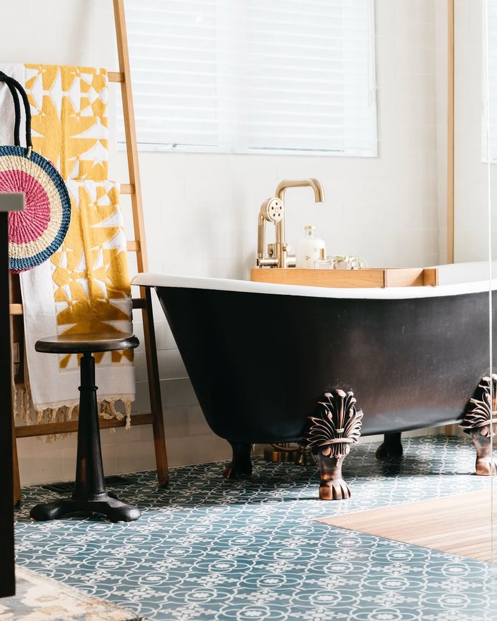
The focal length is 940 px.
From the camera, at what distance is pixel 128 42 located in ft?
12.6

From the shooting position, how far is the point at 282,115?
167 inches

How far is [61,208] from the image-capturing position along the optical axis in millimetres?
3438

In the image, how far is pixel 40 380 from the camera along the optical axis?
337 centimetres

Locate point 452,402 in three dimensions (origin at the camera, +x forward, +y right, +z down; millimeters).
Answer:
(3518, 761, 342)

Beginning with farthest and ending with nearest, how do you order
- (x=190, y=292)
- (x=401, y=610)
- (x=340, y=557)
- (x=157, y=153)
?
1. (x=157, y=153)
2. (x=190, y=292)
3. (x=340, y=557)
4. (x=401, y=610)

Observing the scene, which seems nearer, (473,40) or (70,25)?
(70,25)

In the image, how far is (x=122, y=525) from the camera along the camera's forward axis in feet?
9.64

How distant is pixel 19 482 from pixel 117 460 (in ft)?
1.64

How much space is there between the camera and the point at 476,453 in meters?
3.62

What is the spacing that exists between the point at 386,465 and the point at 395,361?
2.25ft

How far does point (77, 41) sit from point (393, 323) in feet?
5.44

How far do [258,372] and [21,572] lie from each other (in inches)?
42.2

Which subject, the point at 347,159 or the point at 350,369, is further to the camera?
the point at 347,159

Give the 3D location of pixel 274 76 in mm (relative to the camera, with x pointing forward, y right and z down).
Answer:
(4230, 118, -1049)

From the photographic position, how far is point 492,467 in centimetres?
205

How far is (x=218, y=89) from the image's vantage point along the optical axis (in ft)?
13.4

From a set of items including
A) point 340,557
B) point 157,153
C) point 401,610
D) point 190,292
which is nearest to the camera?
point 401,610

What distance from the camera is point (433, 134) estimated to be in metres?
4.70

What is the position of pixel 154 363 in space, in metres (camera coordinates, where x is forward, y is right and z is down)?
(3.65, -0.36, 0.21)

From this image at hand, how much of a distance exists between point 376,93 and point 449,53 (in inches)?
17.3

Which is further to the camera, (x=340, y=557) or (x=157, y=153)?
(x=157, y=153)

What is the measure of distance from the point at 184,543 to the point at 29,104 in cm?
168
